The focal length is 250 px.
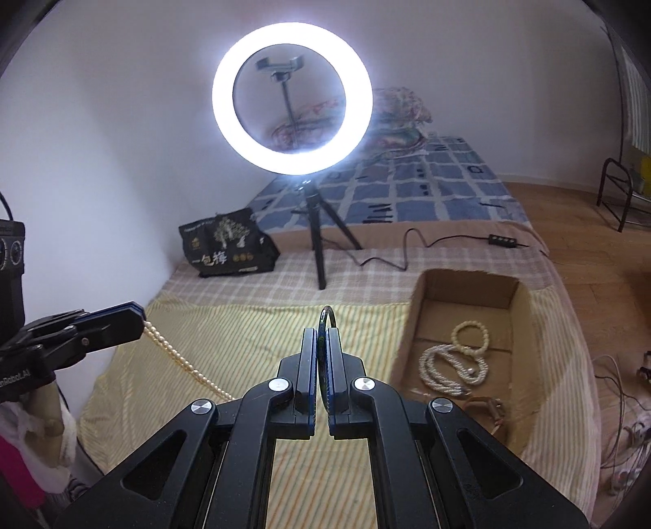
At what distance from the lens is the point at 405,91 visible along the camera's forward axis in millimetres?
822

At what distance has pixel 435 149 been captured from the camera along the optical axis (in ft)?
3.43

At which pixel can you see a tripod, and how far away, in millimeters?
(315, 240), 465 millimeters

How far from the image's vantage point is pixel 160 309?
0.54 meters

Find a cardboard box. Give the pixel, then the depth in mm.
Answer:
(468, 289), 335 mm

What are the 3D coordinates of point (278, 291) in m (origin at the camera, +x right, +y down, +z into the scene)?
(-0.085, 0.042, 0.501)

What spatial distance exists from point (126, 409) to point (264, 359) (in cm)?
33.5

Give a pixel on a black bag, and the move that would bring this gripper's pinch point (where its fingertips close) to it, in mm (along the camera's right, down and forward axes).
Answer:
[228,244], offset (-212, -96, 420)

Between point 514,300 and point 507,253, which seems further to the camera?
point 507,253

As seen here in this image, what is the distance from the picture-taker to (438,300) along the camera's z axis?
371 millimetres

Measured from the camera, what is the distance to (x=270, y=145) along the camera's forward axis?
1.263 ft

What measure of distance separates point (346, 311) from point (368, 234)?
0.769ft

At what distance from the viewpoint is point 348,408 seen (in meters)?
0.07

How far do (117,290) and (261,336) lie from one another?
43.9 centimetres

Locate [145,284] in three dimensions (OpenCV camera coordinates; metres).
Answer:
(-0.495, 0.038, 0.583)

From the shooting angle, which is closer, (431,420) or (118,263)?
(431,420)

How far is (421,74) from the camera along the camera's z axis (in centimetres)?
102.1

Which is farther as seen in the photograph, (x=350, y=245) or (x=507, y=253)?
(x=350, y=245)

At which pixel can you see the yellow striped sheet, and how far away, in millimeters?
(252, 326), 442 millimeters

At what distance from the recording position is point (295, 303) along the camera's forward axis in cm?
46.4

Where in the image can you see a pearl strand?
(179, 358)

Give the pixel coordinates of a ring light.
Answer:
[292,99]

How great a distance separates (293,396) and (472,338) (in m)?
0.32
